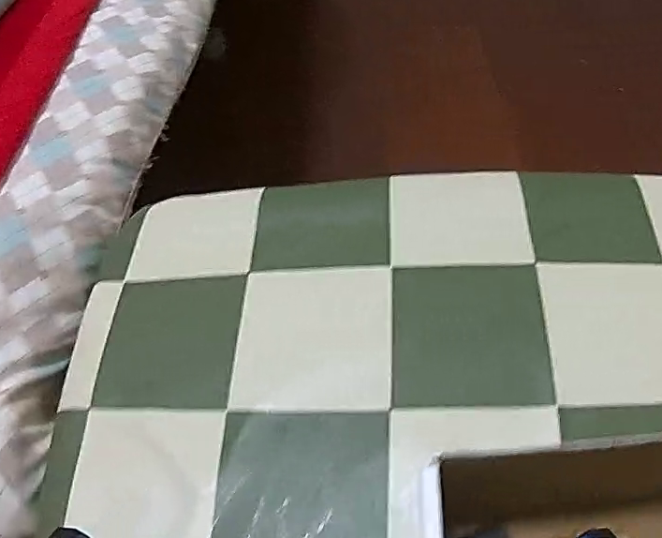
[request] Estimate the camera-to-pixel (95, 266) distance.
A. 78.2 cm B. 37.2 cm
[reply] B. 37.2 cm
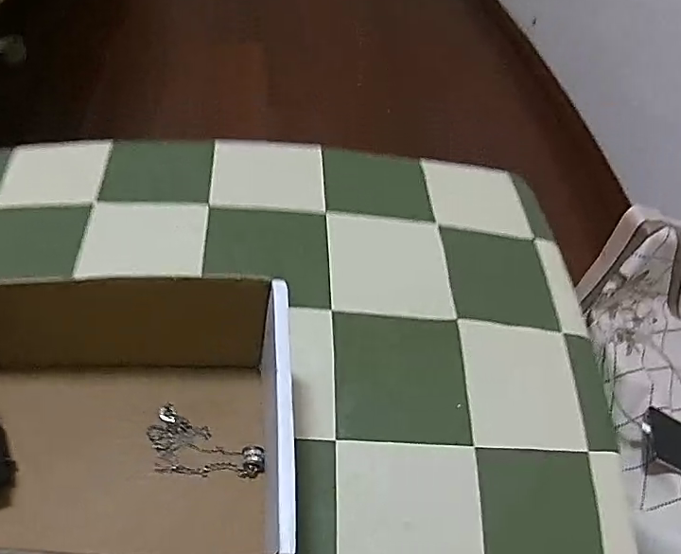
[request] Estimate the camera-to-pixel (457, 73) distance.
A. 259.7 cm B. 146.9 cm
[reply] B. 146.9 cm
